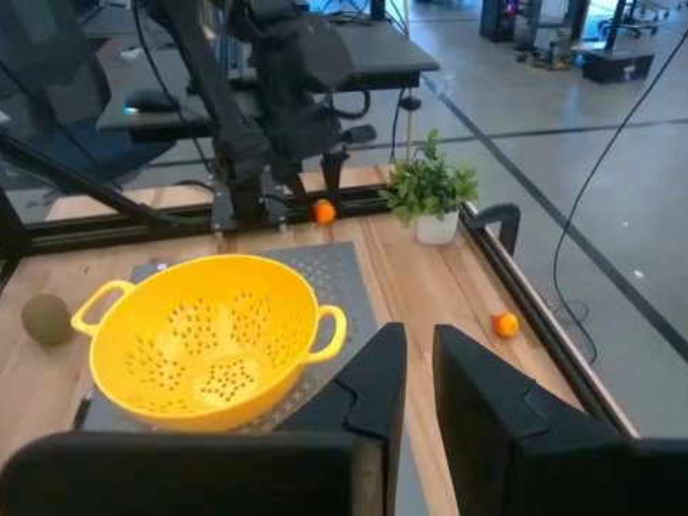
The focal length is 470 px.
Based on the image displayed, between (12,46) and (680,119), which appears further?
(680,119)

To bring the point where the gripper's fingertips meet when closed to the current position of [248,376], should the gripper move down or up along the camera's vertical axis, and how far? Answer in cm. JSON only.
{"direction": "down", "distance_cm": 7.4}

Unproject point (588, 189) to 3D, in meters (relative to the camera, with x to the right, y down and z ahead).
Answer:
(1.394, -0.388, 2.537)

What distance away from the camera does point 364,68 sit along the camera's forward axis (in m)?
1.077

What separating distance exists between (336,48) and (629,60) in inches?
174.88

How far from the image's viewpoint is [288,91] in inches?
21.32

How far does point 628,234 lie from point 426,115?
176.8cm

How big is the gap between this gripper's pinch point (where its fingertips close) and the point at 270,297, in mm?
295

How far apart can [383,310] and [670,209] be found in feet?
7.925

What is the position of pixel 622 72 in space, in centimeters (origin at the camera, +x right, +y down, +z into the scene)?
(246.9, -164.5, 390.6)

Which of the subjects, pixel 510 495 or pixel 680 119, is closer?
pixel 510 495

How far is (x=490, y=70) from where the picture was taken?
166.84 inches

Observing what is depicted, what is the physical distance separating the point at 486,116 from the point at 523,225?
1438 millimetres

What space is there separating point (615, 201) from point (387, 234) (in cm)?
217.9

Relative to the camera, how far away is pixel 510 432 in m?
0.059

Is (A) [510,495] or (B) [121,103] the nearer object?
(A) [510,495]

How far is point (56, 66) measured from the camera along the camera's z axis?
193.4 centimetres

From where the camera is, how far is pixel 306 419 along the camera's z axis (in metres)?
0.063

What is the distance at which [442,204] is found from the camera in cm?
68.1

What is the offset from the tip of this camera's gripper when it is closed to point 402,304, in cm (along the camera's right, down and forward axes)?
(6.4, 4.7, 55.4)

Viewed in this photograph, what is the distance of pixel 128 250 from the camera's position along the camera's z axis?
78.5cm

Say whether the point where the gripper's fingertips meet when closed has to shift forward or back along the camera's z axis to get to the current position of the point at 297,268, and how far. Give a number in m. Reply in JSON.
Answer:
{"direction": "forward", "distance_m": 0.385}

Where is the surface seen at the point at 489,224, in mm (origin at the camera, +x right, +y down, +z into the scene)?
(248, -57, 774)

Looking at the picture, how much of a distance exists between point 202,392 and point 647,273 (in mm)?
2154

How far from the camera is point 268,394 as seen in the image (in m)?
0.294

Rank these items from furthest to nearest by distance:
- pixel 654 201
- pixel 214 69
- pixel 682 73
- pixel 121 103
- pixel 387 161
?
pixel 682 73
pixel 387 161
pixel 654 201
pixel 121 103
pixel 214 69

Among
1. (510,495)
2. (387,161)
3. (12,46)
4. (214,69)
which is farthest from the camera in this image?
(387,161)
